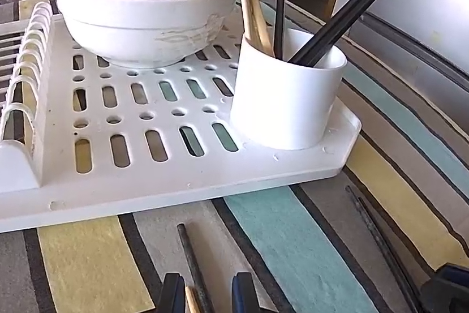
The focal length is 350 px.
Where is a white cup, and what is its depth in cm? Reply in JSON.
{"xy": [283, 102], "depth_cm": 19.8}
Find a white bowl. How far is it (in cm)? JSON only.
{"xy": [132, 31], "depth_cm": 22.1}
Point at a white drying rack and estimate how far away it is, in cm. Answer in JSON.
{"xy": [60, 136], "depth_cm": 20.7}
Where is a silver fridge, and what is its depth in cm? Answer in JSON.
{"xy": [452, 23], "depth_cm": 66.9}
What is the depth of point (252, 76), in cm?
19.9
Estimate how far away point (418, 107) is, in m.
0.34
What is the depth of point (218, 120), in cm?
23.9
